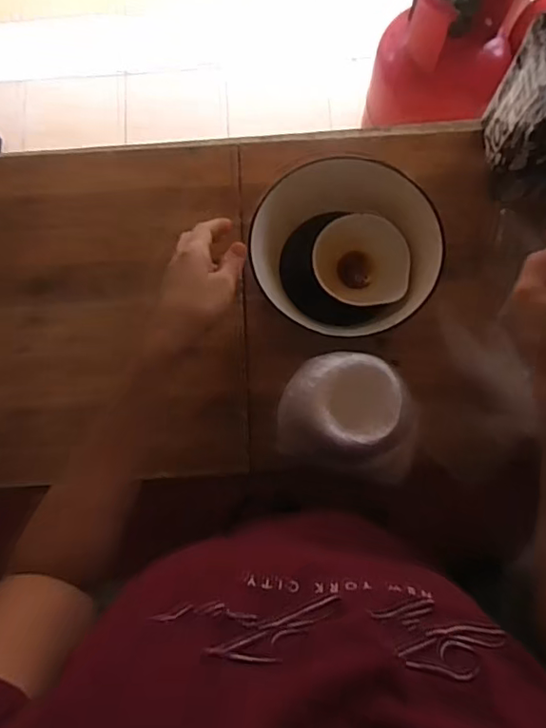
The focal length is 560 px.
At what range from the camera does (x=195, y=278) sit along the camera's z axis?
18.08 inches

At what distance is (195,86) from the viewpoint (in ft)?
5.458

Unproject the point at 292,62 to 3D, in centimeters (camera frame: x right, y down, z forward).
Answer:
(5.7, -88.9, 165.3)

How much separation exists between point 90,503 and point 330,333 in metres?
0.279

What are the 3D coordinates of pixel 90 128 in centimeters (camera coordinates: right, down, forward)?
(-56.1, -72.5, 173.0)

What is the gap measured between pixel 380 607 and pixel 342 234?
46.5 centimetres

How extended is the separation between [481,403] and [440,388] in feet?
0.145

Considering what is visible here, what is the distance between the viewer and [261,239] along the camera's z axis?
0.583m

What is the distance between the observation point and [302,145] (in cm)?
68.3

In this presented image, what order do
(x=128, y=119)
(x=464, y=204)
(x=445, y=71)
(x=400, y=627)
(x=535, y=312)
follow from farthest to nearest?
1. (x=128, y=119)
2. (x=445, y=71)
3. (x=464, y=204)
4. (x=535, y=312)
5. (x=400, y=627)

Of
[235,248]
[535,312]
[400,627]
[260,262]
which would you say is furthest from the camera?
[260,262]

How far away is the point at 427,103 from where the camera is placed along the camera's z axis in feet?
3.796

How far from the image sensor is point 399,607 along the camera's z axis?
29.2 cm

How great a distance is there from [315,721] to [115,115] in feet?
5.937

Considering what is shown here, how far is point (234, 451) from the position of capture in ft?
2.002

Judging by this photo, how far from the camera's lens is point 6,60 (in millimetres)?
1577

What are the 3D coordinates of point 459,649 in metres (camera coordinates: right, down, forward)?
(0.092, 0.141, 0.277)

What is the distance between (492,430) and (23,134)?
5.386 ft

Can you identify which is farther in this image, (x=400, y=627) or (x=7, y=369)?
(x=7, y=369)

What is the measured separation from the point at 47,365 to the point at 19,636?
0.359 m

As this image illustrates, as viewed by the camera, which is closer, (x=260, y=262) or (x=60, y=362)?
(x=260, y=262)

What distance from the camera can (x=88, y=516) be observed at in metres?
0.435

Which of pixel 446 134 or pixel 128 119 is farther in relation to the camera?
pixel 128 119
